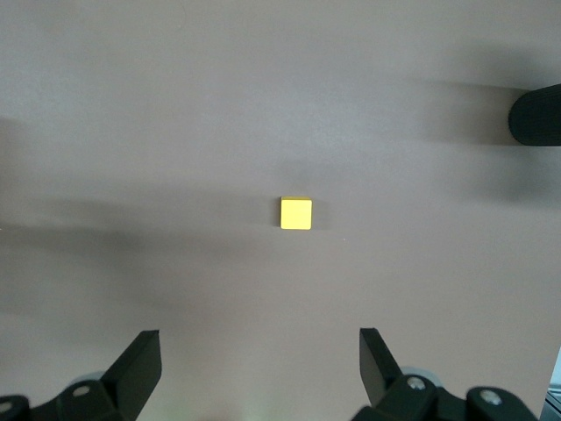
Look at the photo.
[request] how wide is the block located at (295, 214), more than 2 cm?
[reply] yes
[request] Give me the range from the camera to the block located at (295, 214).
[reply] approx. 56.7 cm
